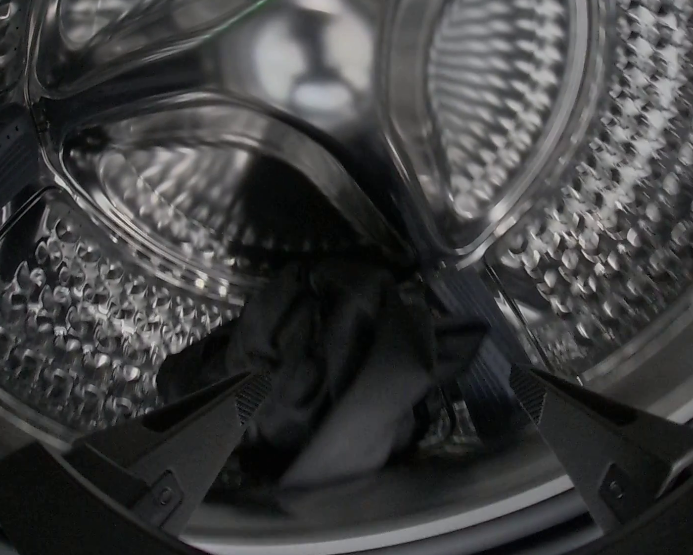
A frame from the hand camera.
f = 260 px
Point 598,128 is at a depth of 5 in.
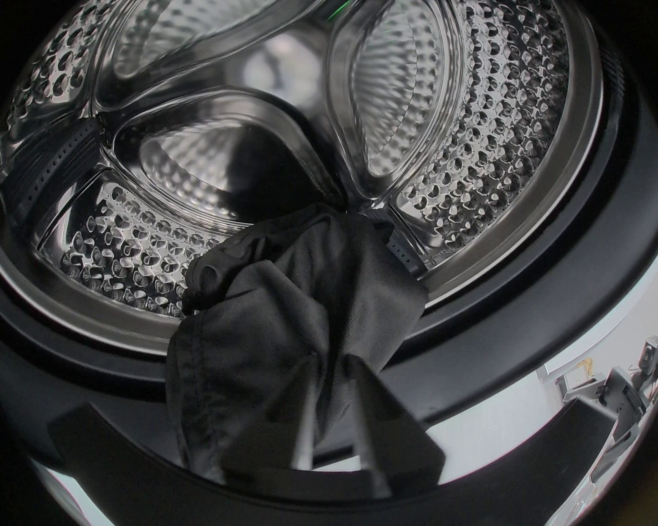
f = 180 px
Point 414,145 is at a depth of 10 in.
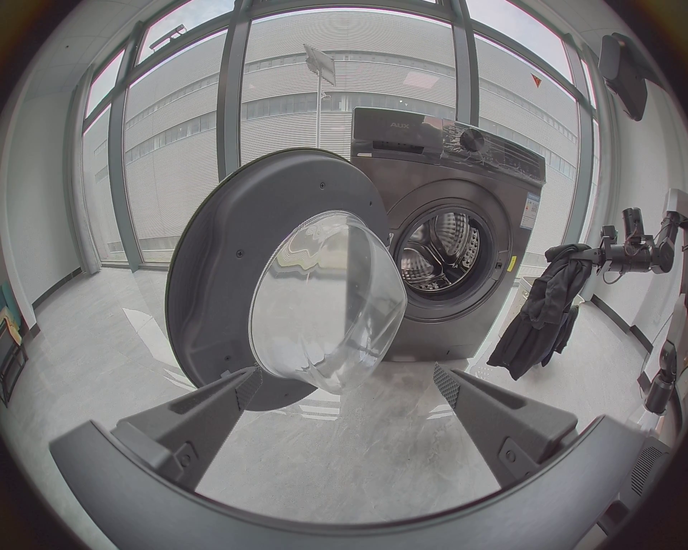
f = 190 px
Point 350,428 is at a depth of 19 in.
